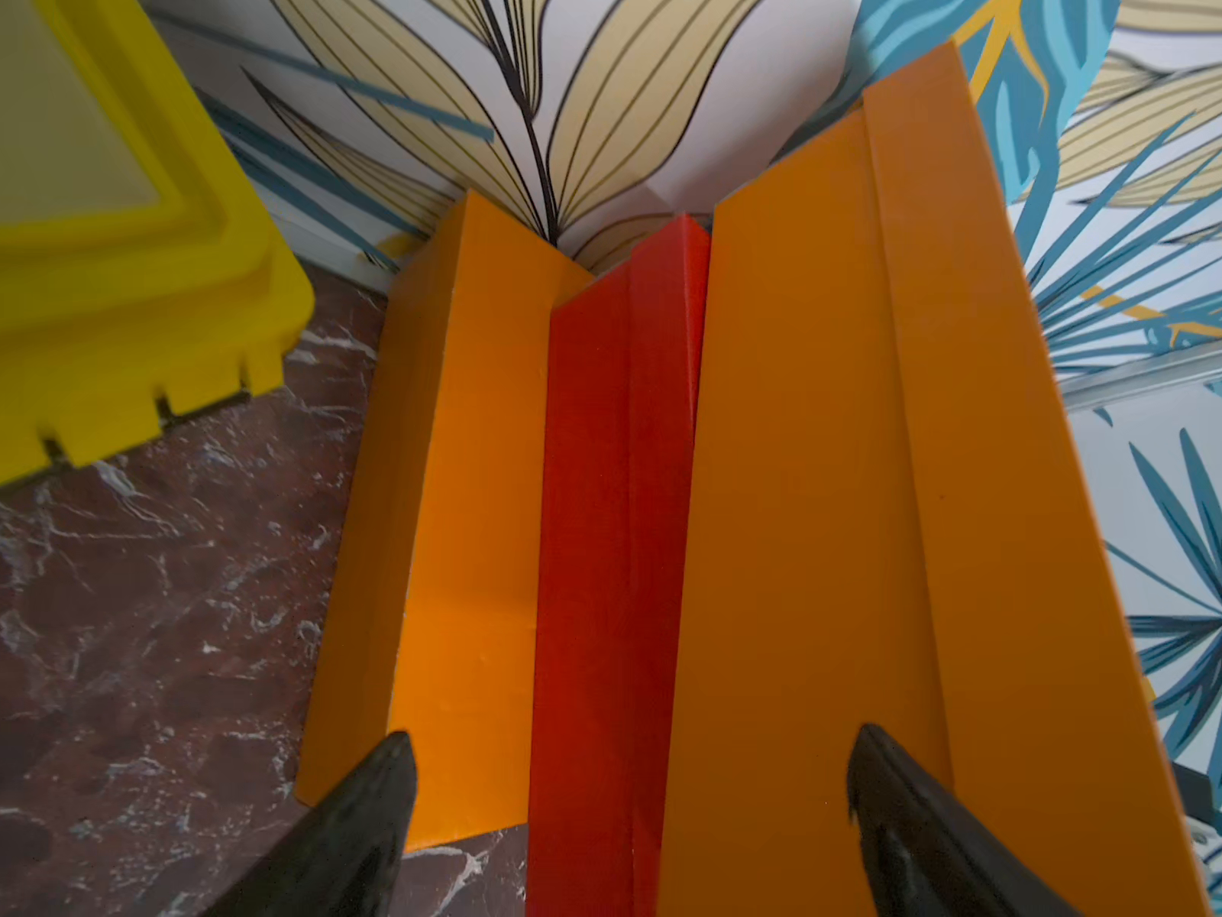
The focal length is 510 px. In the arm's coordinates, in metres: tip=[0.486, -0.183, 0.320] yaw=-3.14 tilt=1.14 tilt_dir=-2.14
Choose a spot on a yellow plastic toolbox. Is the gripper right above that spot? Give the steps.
Yellow plastic toolbox: at (108, 294)
Going straight down, the gripper lands at: (209, 709)
Error right in the image ~ -0.090 m
Error up in the image ~ 0.103 m
Image right, in the arm's axes = (cos(yaw), sin(yaw)) = (cos(-3.14), sin(-3.14)) = (-1.000, -0.002)
Image up, in the arm's axes = (-sin(yaw), cos(yaw)) = (0.002, -1.000)
Move = error right * image right + error up * image up = -0.090 * (-1.000, -0.002) + 0.103 * (0.002, -1.000) = (0.090, -0.103) m
Target = tip + move = (0.486, -0.183) + (0.090, -0.103) = (0.576, -0.286) m
Length of the move = sqrt(0.090**2 + (-0.103)**2) = 0.137 m
Lined up (within 0.02 m)? 0.137 >= 0.02, so no
